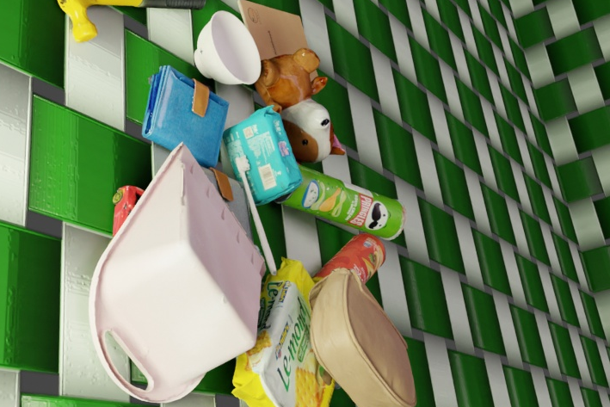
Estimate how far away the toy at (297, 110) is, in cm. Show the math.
Edge pixels: (282, 54), (316, 162)
Physical size ≈ 18.6 cm
Size in the image = √((316 - 282)² + (162 - 54)²) = 113 px
Focal length ≈ 790 px
Distance = focal length × physical size / size in the image = 790 × 18.6 / 113 = 130.0 cm
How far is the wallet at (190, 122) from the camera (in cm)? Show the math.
Edge pixels: (148, 97), (222, 133)
Physical size ≈ 11.3 cm
Size in the image = √((222 - 148)² + (133 - 97)²) = 82 px
Distance = focal length × physical size / size in the image = 790 × 11.3 / 82 = 108.9 cm
